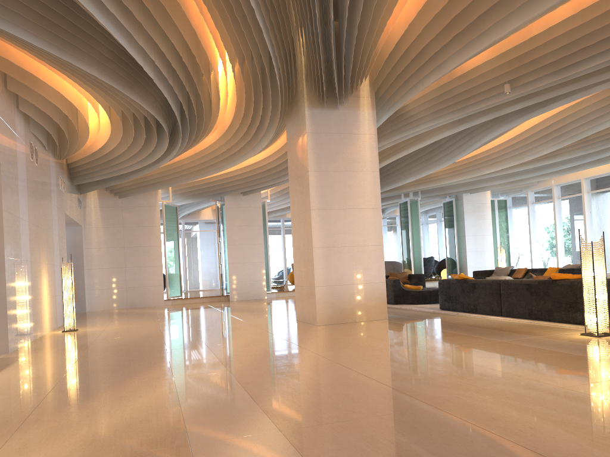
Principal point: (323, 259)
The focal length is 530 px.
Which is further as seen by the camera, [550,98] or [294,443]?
[550,98]

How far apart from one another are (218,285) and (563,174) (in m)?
15.6

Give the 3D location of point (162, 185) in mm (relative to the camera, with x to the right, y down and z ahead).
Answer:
(-4704, -2153, 15437)

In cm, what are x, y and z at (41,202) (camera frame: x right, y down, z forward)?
(-526, -105, 986)

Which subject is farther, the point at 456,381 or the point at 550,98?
the point at 550,98

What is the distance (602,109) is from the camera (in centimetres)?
1051

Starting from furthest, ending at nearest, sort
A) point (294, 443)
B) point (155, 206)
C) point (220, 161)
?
point (155, 206), point (220, 161), point (294, 443)

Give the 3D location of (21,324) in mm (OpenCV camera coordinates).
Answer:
(-4509, 982, 7899)

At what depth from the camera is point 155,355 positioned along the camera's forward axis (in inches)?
244

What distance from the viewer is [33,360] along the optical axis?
20.9ft

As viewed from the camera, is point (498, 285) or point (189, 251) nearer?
point (498, 285)

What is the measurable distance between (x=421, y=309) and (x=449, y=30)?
5.36m

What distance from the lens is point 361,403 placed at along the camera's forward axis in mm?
3518

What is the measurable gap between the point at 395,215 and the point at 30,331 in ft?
69.5

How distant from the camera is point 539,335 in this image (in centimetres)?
611

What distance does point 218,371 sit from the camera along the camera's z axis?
4954 millimetres

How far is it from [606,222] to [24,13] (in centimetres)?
1730

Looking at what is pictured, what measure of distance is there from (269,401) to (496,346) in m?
2.86

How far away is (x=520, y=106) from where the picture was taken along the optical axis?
918cm

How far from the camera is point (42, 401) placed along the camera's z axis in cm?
409

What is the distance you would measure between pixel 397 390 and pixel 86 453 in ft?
6.74

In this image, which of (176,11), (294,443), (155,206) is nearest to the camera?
(294,443)

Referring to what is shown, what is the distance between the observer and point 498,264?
55.5 ft
